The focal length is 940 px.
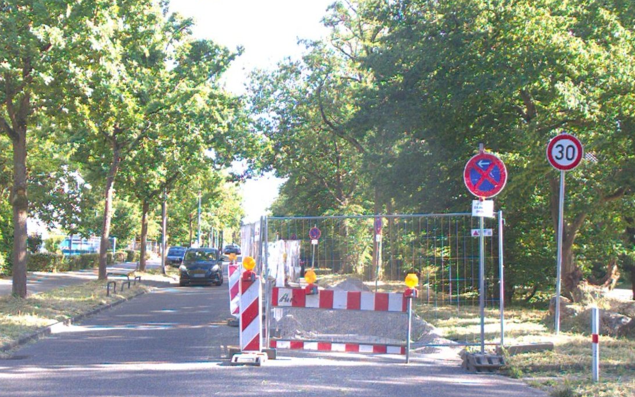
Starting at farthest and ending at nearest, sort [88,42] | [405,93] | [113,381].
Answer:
[405,93] → [88,42] → [113,381]

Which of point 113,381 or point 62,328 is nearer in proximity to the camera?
point 113,381

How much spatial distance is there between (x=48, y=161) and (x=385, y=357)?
29.5 metres

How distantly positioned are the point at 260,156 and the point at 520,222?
24.3 m

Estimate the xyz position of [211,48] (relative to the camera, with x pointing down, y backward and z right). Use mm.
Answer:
(-5419, -35589, -4025)

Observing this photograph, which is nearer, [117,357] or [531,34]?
[117,357]

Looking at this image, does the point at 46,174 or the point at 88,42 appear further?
the point at 46,174

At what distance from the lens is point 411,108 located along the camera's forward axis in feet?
66.8

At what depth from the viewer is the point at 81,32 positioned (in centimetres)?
1922

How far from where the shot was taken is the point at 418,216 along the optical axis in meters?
28.0

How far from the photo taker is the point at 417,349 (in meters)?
15.2

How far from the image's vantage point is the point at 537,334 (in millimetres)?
15383

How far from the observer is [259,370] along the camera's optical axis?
1217 cm

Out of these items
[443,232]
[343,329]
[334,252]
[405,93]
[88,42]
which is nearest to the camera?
[343,329]

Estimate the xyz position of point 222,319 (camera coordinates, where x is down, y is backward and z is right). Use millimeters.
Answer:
(2636, -21287, -2188)

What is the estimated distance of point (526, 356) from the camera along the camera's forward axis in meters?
13.2

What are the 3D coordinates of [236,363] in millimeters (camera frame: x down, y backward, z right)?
(2164, -12746, -1116)

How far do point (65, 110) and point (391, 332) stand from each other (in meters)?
12.4

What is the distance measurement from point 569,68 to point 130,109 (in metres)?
11.9

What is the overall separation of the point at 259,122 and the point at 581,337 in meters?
38.6

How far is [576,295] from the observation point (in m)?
20.0

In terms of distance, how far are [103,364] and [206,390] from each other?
10.6 feet

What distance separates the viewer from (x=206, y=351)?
14456 mm
